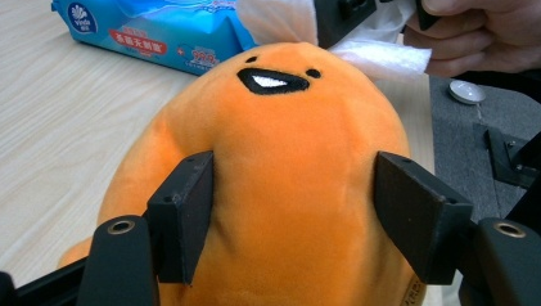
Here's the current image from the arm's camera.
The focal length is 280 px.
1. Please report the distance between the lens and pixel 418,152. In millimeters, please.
~220 mm
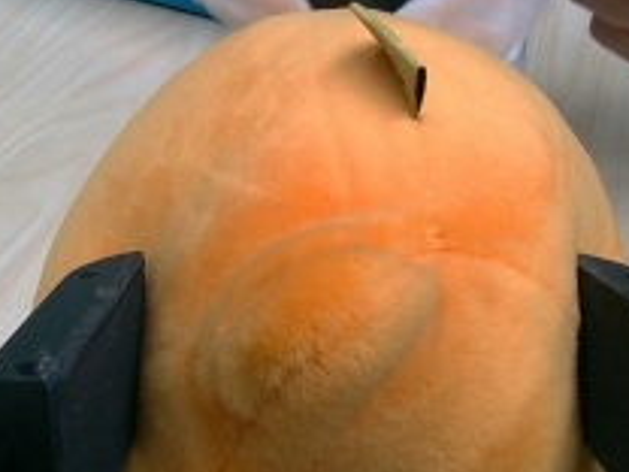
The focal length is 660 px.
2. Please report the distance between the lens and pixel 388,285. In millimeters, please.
~74 mm
